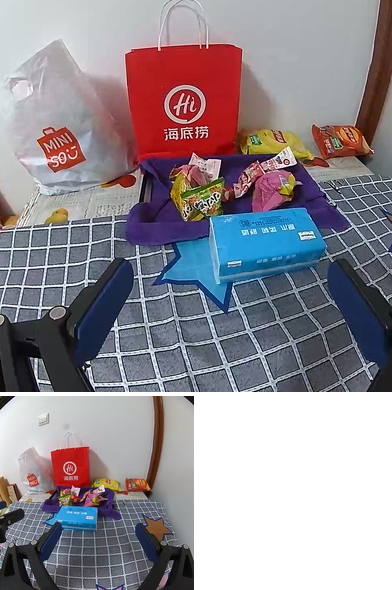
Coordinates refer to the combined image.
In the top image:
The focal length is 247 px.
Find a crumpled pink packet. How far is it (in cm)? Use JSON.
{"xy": [271, 188], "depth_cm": 42.7}
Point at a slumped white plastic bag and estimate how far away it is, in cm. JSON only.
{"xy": [59, 130], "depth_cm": 37.7}
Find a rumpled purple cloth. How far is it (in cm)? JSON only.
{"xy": [151, 226], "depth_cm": 36.2}
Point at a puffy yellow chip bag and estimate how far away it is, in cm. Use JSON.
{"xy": [273, 144], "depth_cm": 60.0}
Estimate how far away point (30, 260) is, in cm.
30.8
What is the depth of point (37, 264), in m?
0.307
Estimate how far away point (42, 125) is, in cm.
35.6
